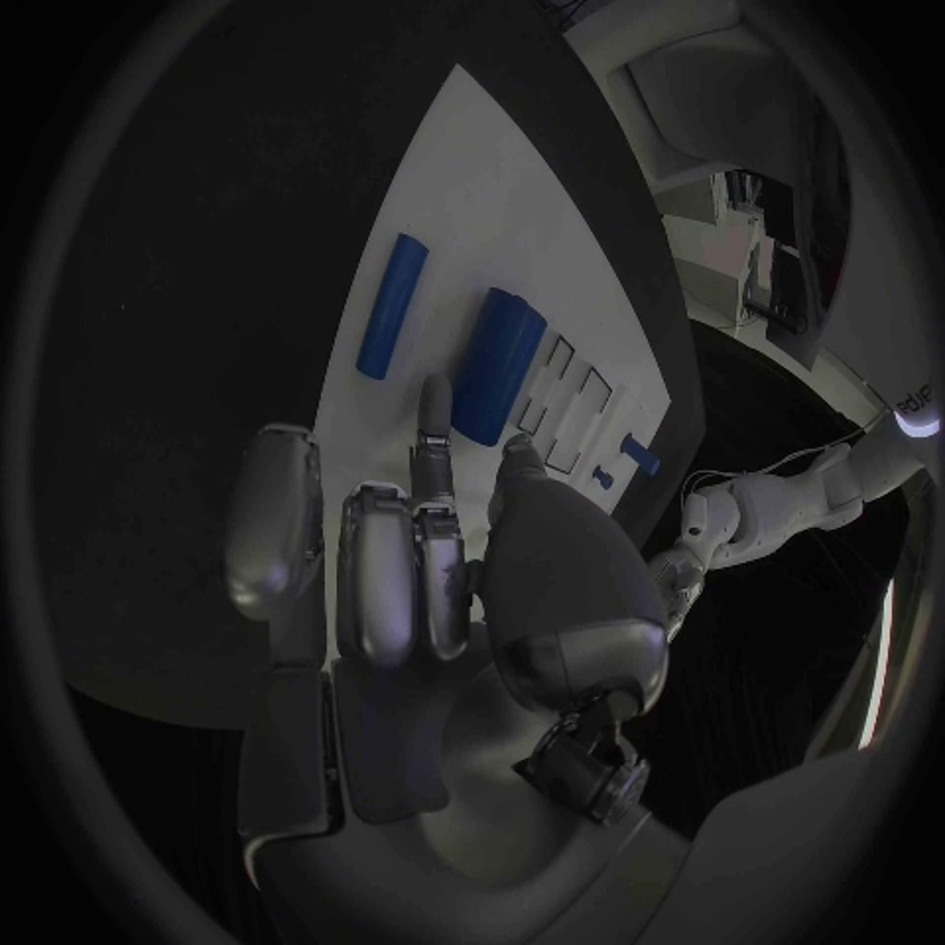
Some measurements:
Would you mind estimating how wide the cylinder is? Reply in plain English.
roughly 1.2in
